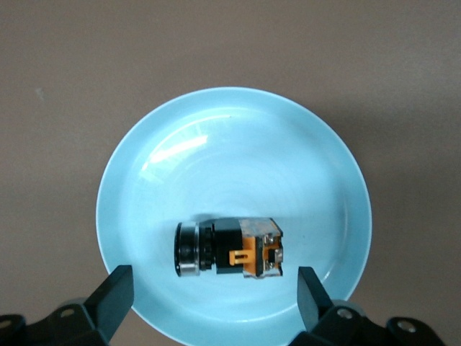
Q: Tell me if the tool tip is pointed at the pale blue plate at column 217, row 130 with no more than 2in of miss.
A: no
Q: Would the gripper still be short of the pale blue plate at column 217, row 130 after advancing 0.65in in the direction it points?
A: yes
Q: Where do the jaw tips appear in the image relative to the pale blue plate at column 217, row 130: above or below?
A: below
